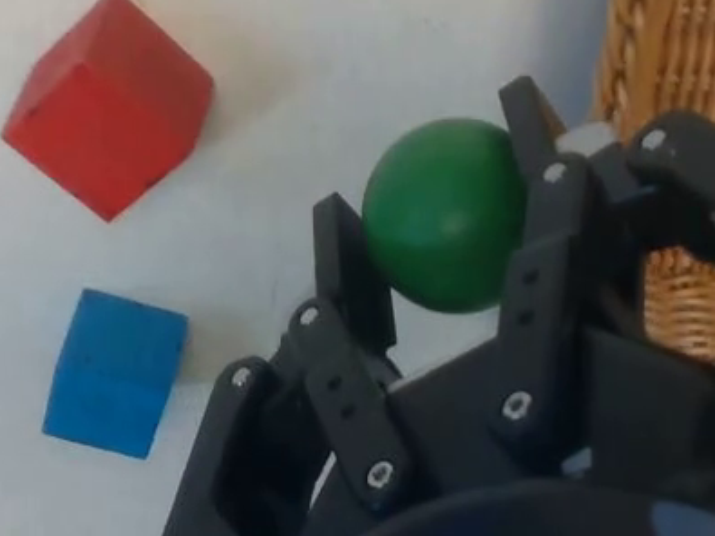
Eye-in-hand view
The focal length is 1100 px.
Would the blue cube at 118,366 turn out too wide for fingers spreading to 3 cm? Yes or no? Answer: Yes.
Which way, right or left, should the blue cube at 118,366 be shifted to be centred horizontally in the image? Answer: Right.
